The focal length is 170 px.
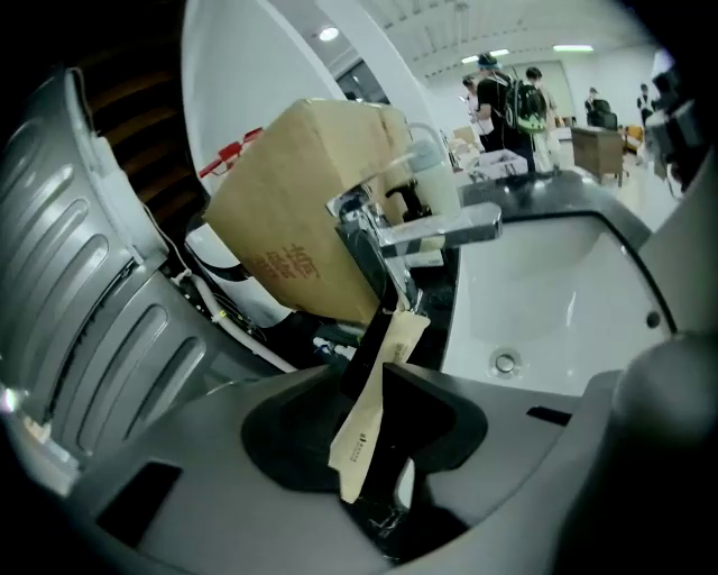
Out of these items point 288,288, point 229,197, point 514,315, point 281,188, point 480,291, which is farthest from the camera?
point 288,288

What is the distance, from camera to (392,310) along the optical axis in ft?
0.772

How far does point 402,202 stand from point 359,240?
13.1cm

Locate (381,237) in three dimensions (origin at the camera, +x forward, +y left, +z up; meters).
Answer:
(0.170, -0.023, 0.047)

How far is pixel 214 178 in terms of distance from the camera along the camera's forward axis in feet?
1.016

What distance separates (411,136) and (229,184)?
1.239 feet

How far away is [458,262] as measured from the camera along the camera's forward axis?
260 mm

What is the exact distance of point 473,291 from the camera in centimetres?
21.5

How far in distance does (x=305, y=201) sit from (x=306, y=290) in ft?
0.855

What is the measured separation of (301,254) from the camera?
339mm

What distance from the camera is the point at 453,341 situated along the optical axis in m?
0.175

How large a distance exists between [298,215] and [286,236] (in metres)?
0.069

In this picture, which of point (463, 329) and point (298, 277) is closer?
point (463, 329)

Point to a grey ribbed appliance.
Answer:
(91, 280)

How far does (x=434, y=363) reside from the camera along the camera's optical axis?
6.57 inches

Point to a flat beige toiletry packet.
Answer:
[366,434]

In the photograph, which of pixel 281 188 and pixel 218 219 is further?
pixel 218 219

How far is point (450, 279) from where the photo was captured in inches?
9.61

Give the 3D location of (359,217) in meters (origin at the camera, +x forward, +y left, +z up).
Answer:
(0.162, 0.000, 0.066)
